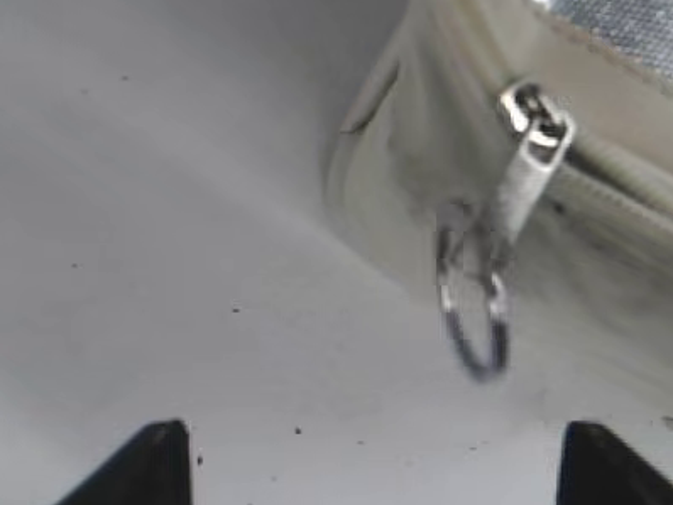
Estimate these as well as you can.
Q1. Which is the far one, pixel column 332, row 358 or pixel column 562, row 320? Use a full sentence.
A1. Between pixel column 332, row 358 and pixel column 562, row 320, the more distant from the lens is pixel column 332, row 358.

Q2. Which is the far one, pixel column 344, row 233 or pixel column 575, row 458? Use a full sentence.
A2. Between pixel column 344, row 233 and pixel column 575, row 458, the more distant from the lens is pixel column 344, row 233.

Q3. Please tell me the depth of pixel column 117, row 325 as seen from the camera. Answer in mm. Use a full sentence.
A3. The depth of pixel column 117, row 325 is 235 millimeters.

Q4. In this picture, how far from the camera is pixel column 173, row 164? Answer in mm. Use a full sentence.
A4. Looking through the camera, pixel column 173, row 164 is about 248 millimeters away.

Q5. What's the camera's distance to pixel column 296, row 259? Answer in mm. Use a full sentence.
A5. Pixel column 296, row 259 sits 249 millimeters from the camera.

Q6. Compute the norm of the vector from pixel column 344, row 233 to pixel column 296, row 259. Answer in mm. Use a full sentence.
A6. The 3D distance between pixel column 344, row 233 and pixel column 296, row 259 comes to 17 millimeters.

